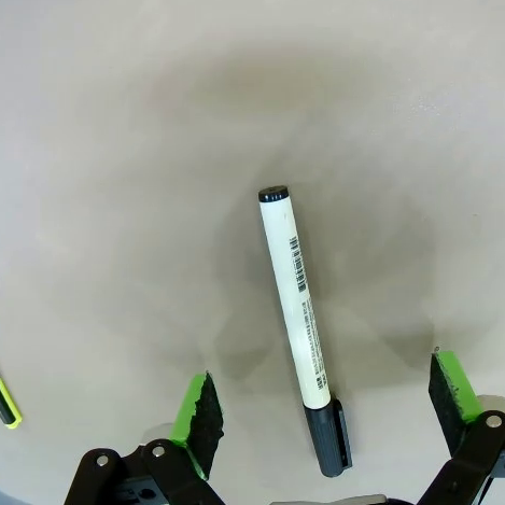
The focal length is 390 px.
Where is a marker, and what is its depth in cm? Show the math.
Position in the image: (323, 408)
Opposite edges: (288, 335), (316, 328)
Span in the image = sqrt((316 - 288)^2 + (335 - 328)^2) = 29 px
Actual span: about 1.1 cm
Depth = focal length * actual span / span in the image = 390 * 1.1 / 29 = 14.8 cm
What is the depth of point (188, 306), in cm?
14.5
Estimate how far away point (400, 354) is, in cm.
15.0
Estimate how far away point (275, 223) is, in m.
0.125
